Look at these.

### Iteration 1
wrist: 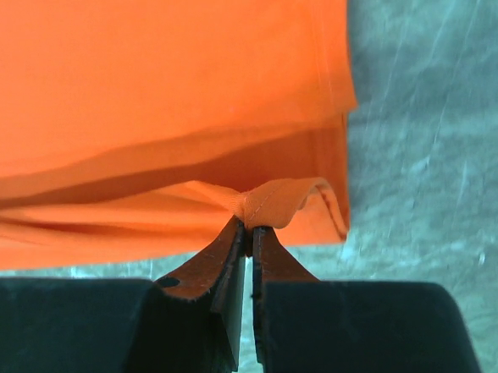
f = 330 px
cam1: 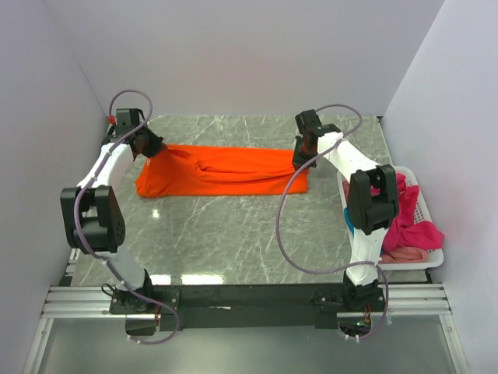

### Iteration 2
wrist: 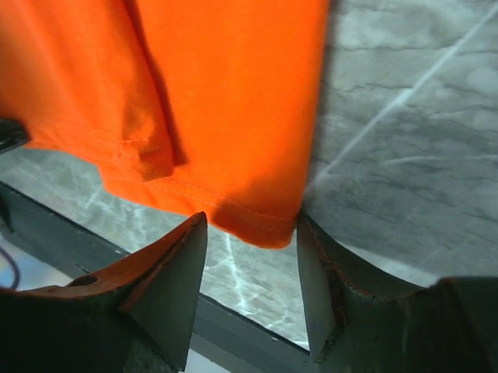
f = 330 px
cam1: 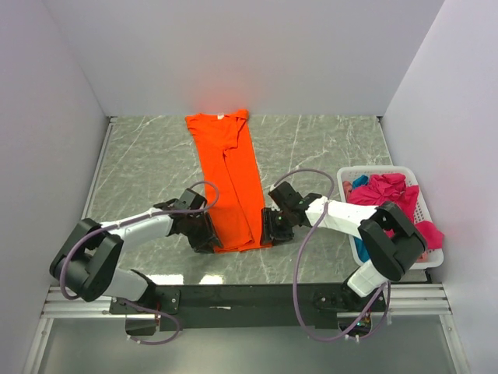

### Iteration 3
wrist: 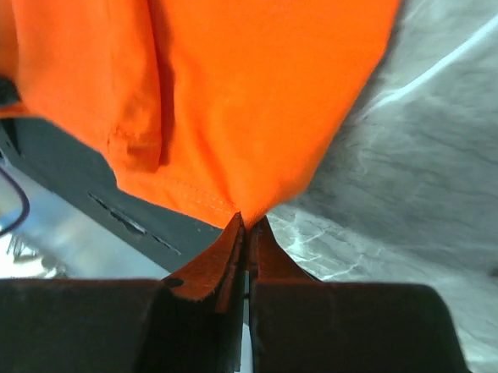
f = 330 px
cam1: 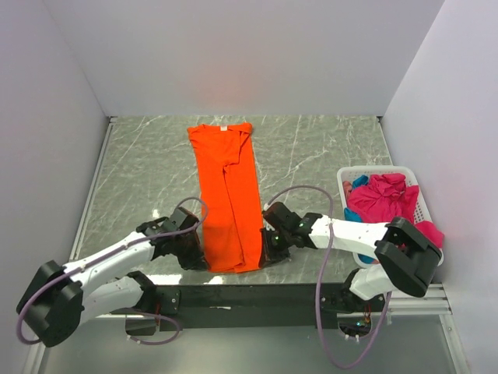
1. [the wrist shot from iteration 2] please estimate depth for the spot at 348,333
roughly 5.9 cm
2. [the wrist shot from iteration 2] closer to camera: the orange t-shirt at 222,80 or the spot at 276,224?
the orange t-shirt at 222,80
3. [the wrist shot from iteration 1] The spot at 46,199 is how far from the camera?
roughly 25.1 cm
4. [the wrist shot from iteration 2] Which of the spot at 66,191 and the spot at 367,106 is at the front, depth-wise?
the spot at 367,106
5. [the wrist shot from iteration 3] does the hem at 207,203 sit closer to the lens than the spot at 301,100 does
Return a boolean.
false
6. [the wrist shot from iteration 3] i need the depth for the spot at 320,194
roughly 14.4 cm
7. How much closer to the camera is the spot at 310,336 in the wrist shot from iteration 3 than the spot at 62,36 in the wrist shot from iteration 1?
16.6 cm
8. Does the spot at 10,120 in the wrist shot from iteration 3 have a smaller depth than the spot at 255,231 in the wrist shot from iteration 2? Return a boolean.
false
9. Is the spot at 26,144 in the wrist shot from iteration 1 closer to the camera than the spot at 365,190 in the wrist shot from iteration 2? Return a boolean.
false
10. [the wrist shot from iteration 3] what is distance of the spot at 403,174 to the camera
roughly 11.4 cm
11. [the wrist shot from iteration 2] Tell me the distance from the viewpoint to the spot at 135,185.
roughly 17.2 cm
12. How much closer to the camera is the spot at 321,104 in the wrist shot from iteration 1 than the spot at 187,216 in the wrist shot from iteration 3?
3.8 cm
